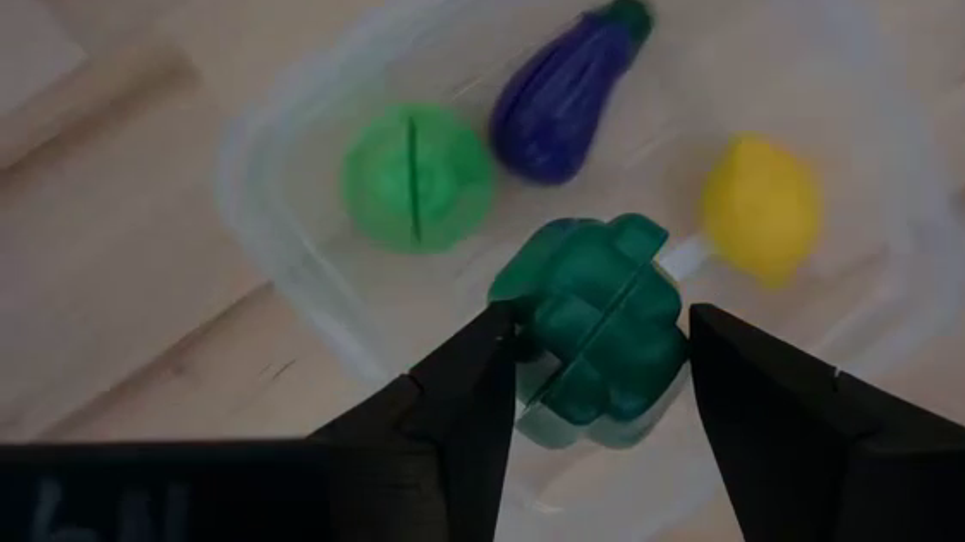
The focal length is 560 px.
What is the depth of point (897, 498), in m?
0.05
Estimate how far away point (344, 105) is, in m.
0.20
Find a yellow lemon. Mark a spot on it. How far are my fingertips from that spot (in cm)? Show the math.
Where the fingertips would meet: at (604, 335), depth ≈ 11.0 cm
Yellow lemon: at (761, 196), depth ≈ 19.0 cm
Ahead = object depth − fingertip depth = 19.0 − 11.0 = 8.0 cm
Right of the fingertips ≈ 6.1 cm
Down from the fingertips ≈ -3.3 cm
Distance = √(ahead² + right² + down²) = √(8.0² + 6.1² + (-3.3)²) = 10.6 cm
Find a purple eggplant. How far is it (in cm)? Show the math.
Position in the image: (555, 96)
Edges: (518, 174), (605, 5)
Size in pixels = √((605 − 518)² + (174 − 5)²) = 190 px
Actual size ≈ 6.5 cm
Depth = focal length × actual size / size in pixels = 560 × 6.5 / 190 = 19.2 cm
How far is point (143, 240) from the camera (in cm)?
19.8
